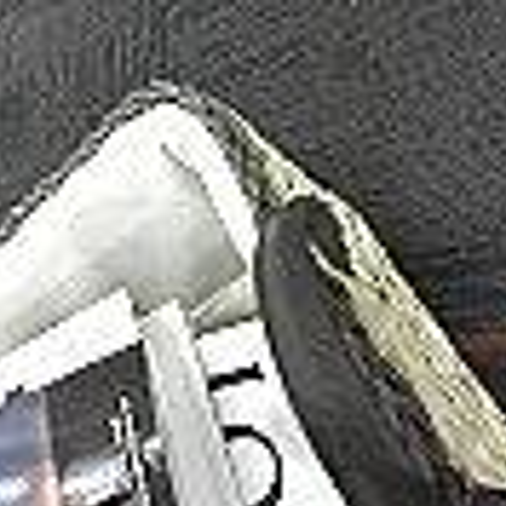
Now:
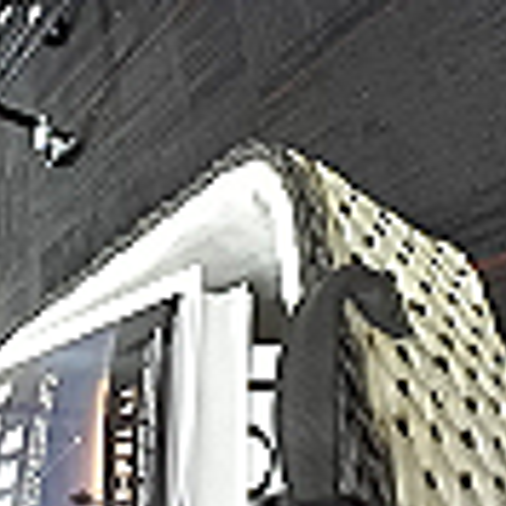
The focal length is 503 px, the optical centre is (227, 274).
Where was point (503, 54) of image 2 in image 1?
out of view
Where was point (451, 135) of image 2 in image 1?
[488, 101]
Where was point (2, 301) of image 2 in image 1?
out of view
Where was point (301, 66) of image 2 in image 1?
out of view
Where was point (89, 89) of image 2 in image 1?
out of view
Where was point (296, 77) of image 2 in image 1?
out of view
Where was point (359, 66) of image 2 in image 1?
out of view
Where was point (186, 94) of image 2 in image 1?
out of view
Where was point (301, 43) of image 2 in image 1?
out of view
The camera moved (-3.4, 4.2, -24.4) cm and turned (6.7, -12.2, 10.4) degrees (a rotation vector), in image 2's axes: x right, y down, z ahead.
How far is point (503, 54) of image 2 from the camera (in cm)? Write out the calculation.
Same point in image 1: out of view, so can't triangulate
Depth by eye ≈ 48.9 cm
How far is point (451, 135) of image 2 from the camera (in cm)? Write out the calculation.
Same point in image 1: (488, 101)
Lens distortion: small
With the camera's turn undone = (488, 101) rotated by (-6.7, 12.2, -10.4) degrees = (591, 87)
Shift in x = 591 − 451 = 140 px
Pixels from centre = 591 − 227 = 364 px
Depth = (focal length × move right − pixels from centre × move ahead) / shift = (503 × (-3.4) − 364 × (-24.4)) / 140 = (-1710.2 − (-8881.6)) / 140 = 7171.4 / 140 = 51.2 cm
